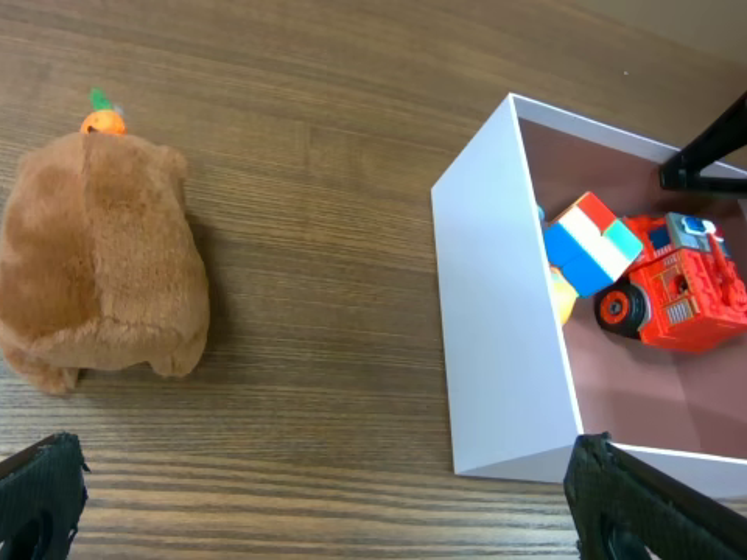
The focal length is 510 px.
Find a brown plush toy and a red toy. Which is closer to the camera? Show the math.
Brown plush toy: at (100, 288), depth ≈ 17.2 cm
Red toy: at (677, 304), depth ≈ 29.3 cm
Depths: 17.2 < 29.3
Closer to the camera: brown plush toy
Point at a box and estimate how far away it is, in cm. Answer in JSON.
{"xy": [716, 413], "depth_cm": 30.8}
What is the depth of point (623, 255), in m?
0.299
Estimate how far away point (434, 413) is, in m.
0.275
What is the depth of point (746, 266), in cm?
31.0
